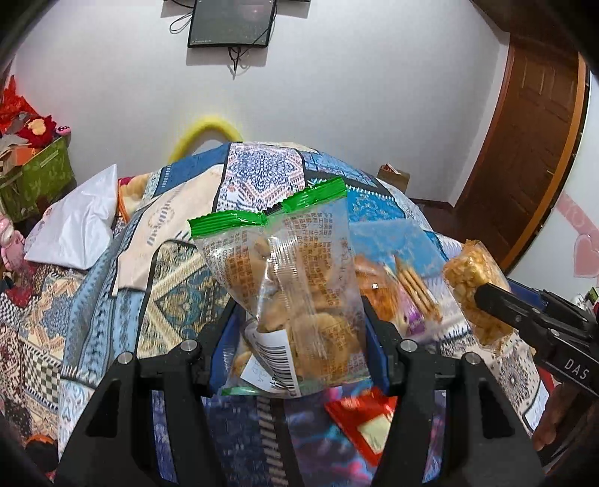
What's the distance from my viewpoint to the surface at [377, 348]? Use mm.
Answer:
74 mm
Give me the direct distance from the surface at [351, 413] to the surface at [142, 94]. Use mm.
Answer:
1441 mm
Estimate the distance between the camera and the surface at [119, 152]. Use mm.
Answer:
971 mm
